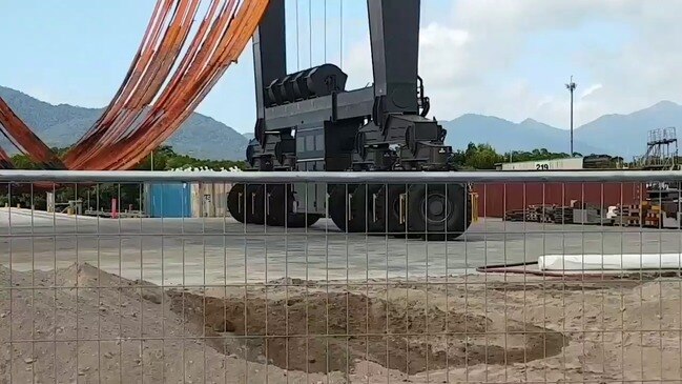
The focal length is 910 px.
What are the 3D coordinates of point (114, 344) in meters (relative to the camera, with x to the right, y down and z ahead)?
(-1.62, 1.09, 6.48)

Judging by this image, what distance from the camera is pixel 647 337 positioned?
23.8 ft

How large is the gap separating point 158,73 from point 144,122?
62.5 inches

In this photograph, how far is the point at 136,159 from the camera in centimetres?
2788

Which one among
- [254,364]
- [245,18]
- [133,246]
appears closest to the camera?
[133,246]

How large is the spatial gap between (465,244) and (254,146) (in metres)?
24.4

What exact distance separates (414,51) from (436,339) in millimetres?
14188

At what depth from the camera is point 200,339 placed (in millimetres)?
6570

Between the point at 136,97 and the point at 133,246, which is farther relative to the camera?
the point at 136,97

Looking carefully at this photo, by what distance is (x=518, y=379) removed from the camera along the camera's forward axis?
6.82m

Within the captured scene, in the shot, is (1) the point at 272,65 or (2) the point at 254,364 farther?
(1) the point at 272,65

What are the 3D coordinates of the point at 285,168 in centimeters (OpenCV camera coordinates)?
(-171, -71, 2783)

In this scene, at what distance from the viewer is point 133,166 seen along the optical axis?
29188mm

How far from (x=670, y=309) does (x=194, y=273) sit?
411 cm

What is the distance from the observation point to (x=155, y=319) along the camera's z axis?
7625mm

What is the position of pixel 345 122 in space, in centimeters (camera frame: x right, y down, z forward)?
(11, -187, 2445)

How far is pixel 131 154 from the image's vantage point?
27.6 meters

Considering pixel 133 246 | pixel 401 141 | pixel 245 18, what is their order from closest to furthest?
pixel 133 246 → pixel 401 141 → pixel 245 18

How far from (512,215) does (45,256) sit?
3563 mm

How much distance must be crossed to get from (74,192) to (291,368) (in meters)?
2.35

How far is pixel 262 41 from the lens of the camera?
28.9m

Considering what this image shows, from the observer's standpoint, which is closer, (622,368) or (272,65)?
(622,368)

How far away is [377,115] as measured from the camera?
22.0 meters
